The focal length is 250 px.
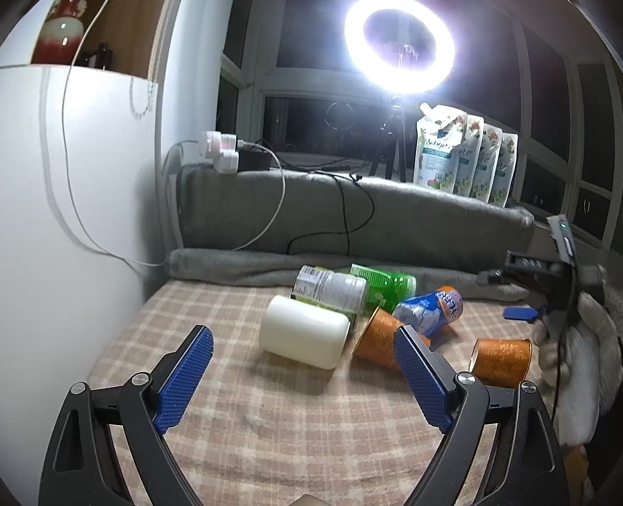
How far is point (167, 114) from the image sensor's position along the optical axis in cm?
38.4

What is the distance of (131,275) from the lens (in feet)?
1.189

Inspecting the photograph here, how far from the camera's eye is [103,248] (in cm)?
28.4

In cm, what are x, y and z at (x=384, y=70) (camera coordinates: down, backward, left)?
(-39.0, -40.7, -16.0)

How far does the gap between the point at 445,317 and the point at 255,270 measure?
32.2cm

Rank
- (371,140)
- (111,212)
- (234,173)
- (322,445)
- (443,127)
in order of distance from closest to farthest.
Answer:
(322,445) < (111,212) < (234,173) < (443,127) < (371,140)

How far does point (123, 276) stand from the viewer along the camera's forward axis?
1.110ft

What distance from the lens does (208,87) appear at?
527 millimetres

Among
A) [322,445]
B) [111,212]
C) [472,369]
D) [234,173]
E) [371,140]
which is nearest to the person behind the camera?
[322,445]

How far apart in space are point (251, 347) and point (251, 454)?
0.148 m

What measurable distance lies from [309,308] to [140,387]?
0.758 feet

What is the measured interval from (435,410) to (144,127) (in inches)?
20.66

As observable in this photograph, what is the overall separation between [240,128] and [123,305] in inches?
36.39

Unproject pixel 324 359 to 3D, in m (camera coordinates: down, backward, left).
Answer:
(0.117, -0.255, -0.015)

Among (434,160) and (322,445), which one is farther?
(434,160)

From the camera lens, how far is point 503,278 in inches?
8.42

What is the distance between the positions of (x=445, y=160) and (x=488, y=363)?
44.7 cm

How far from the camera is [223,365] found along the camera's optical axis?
0.864 ft

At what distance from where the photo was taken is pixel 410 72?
409mm

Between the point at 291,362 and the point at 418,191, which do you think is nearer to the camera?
the point at 291,362

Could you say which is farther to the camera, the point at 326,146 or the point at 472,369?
the point at 326,146

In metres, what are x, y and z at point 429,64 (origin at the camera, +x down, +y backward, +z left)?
(-0.439, -0.400, -0.276)

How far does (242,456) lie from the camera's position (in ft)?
0.530
